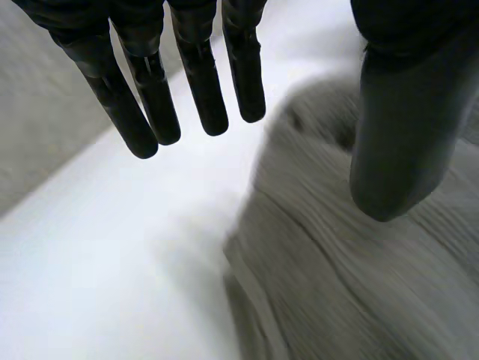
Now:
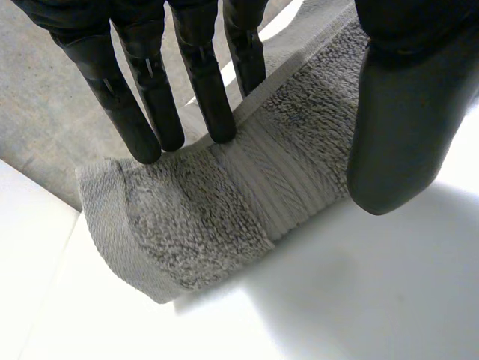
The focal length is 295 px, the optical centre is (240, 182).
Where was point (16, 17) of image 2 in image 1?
out of view
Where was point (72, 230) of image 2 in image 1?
out of view
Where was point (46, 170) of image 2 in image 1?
out of view
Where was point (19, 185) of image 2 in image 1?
out of view
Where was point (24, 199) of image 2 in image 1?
out of view
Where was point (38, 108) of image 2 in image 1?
out of view
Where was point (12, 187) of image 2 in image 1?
out of view
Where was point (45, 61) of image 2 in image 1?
out of view
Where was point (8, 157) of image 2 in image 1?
out of view
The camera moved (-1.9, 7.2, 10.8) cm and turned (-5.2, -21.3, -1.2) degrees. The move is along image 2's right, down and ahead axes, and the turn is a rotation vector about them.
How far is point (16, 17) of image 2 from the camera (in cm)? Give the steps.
Match in image 1: out of view, so can't triangulate
Estimated depth ≈ 50.6 cm
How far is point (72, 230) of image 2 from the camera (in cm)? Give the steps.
Match in image 1: out of view, so can't triangulate
Estimated depth ≈ 56.6 cm
